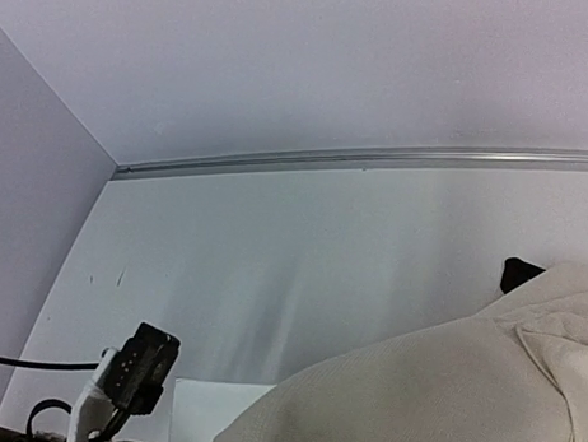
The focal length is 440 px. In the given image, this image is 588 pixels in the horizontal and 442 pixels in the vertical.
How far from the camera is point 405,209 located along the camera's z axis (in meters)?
0.496

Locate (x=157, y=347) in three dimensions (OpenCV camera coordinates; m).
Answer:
(-0.081, 0.075, 0.244)

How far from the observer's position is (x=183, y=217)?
0.617m

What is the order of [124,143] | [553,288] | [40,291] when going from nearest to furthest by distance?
1. [553,288]
2. [40,291]
3. [124,143]

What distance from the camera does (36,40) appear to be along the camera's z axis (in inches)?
21.98

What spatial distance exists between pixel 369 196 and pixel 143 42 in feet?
1.171

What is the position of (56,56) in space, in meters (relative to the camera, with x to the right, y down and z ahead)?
(-0.364, -0.261, 0.582)

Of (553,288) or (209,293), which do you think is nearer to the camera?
(553,288)

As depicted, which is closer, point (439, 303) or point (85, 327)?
point (439, 303)

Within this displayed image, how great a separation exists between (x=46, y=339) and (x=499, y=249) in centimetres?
62.5

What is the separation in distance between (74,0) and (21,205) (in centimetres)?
33.4

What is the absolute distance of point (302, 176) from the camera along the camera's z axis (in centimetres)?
58.3

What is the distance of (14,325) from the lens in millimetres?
591

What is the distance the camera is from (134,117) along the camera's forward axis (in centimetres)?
66.7

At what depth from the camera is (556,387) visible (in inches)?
10.49

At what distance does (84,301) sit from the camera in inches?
23.21

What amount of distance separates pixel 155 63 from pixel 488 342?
1.704 feet

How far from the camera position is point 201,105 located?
60.5 centimetres

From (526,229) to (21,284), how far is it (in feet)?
2.350

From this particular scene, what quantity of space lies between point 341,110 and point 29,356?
579 millimetres

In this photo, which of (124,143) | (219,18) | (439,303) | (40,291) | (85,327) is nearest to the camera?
(439,303)

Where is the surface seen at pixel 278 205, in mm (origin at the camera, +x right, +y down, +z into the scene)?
(-20, -20, 566)

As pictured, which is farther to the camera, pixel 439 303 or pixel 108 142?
pixel 108 142
